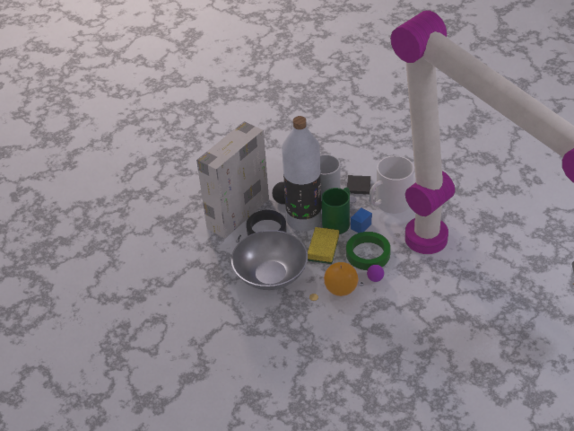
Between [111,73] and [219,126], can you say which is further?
[111,73]

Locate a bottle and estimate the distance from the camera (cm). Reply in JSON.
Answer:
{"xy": [301, 177], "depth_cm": 215.1}

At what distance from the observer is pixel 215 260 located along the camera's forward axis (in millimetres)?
2217

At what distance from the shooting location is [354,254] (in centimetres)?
217.8

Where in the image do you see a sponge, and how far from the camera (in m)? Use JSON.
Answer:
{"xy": [323, 245], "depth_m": 2.200}

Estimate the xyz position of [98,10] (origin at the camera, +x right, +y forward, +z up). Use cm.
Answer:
(-62.0, 304.7, 67.3)

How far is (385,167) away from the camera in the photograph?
7.563 feet

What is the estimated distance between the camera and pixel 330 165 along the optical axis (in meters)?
2.331

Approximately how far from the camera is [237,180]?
7.227 ft

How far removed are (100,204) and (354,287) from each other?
717 millimetres

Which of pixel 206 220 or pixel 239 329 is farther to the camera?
pixel 206 220

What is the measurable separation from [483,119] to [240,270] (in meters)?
0.852

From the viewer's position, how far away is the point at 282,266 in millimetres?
2189

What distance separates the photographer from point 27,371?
79.06 inches

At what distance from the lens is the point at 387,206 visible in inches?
90.37

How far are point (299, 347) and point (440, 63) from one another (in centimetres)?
67.6

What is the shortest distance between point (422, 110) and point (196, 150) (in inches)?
30.28

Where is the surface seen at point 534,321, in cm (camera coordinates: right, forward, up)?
(54.5, 204.2, -23.4)

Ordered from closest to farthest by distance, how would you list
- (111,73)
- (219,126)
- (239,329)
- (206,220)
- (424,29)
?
(424,29)
(239,329)
(206,220)
(219,126)
(111,73)
